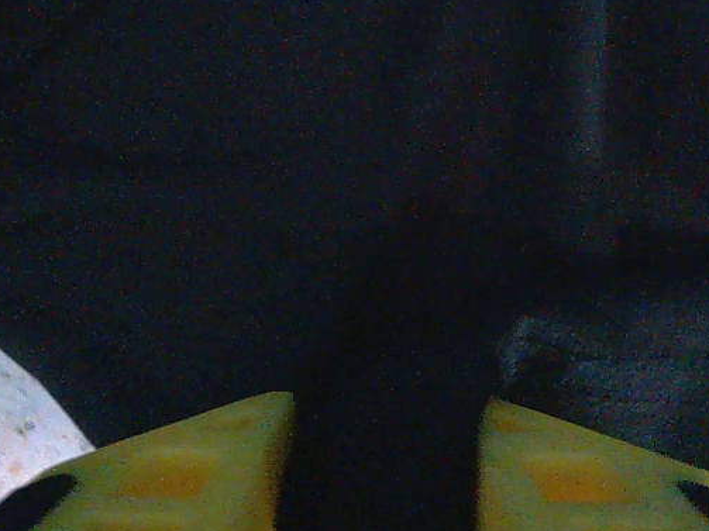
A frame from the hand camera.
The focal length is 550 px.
- How close are the fingertips to the t-shirt at (381,307), distance-wise? Give it in mm.
- 22mm
